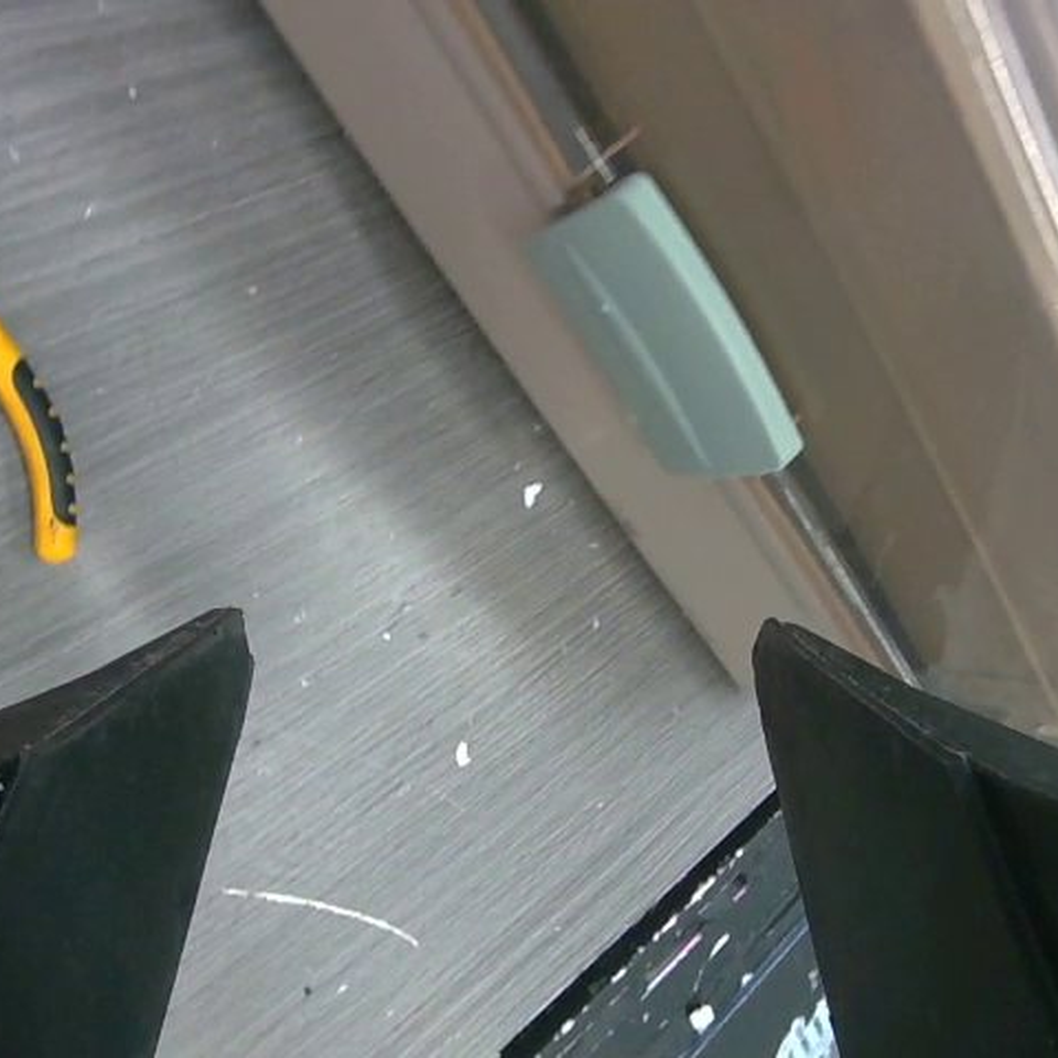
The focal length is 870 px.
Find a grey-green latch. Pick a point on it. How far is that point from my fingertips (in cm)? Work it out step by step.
Where the fingertips would meet: pixel (501, 631), depth ≈ 14.9 cm
Grey-green latch: pixel (633, 285), depth ≈ 22.4 cm
Ahead = object depth − fingertip depth = 22.4 − 14.9 = 7.5 cm
Right of the fingertips ≈ 3.3 cm
Down from the fingertips ≈ -8.1 cm
Distance = √(ahead² + right² + down²) = √(7.5² + 3.3² + (-8.1)²) = 11.5 cm
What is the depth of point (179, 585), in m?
0.283
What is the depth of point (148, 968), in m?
0.108
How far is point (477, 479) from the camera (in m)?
0.341
